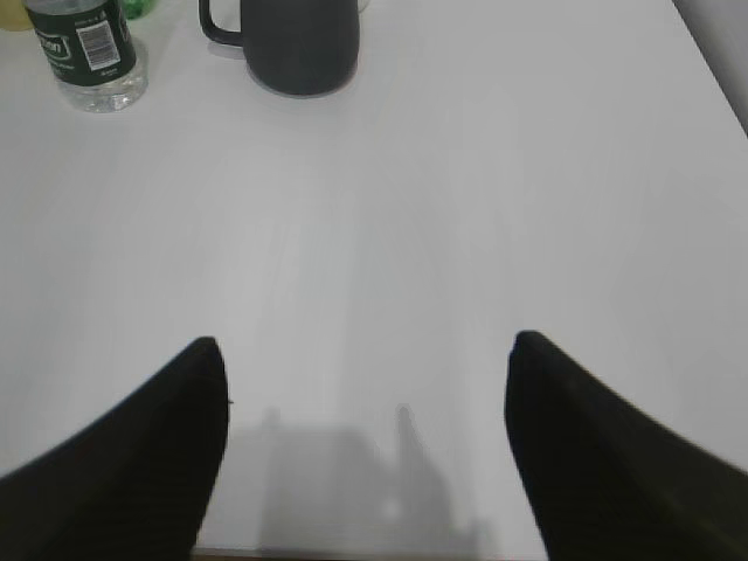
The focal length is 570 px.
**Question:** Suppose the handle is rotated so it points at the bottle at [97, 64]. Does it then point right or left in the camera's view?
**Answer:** left

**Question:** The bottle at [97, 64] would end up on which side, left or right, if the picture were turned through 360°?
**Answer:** left

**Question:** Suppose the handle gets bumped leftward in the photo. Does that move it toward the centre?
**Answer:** no

